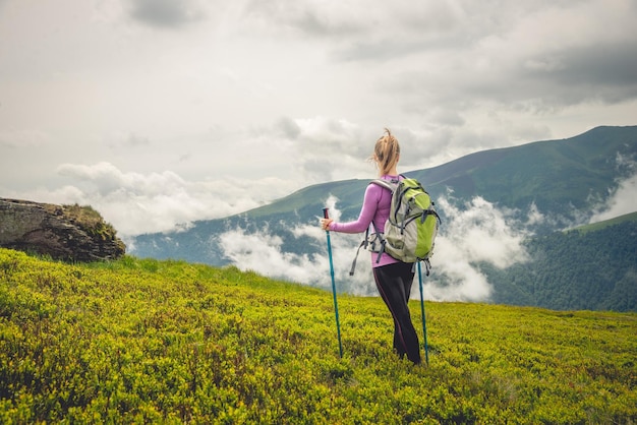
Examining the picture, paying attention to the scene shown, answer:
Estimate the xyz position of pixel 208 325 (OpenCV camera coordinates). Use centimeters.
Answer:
(-261, 269, 896)

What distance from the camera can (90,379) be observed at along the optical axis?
5.50m

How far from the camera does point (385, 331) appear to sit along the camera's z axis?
12.0 meters

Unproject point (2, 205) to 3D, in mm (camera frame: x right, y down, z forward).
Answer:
(-12982, -272, 15555)

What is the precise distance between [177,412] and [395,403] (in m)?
3.41

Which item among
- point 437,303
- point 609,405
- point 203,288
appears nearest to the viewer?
point 609,405

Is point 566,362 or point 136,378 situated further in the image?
point 566,362

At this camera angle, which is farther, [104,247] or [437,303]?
[437,303]

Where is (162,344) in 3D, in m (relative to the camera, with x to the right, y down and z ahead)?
(-3.00, 2.53, 7.27)

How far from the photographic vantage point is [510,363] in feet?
34.7

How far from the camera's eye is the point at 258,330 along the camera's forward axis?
30.4ft

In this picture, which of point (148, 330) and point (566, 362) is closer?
point (148, 330)

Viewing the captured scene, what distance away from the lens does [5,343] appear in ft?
19.5

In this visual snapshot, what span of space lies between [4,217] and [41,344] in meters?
12.6

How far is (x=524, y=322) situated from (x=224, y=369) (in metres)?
25.9

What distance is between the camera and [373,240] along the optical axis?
7523 mm

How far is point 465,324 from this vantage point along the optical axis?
1891 centimetres

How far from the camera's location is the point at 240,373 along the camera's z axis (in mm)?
6477

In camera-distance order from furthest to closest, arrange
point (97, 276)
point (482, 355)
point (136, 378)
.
point (97, 276) → point (482, 355) → point (136, 378)

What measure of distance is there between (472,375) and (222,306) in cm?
736

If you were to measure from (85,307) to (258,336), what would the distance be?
4262mm

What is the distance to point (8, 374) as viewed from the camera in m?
5.18

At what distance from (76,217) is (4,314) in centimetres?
1082
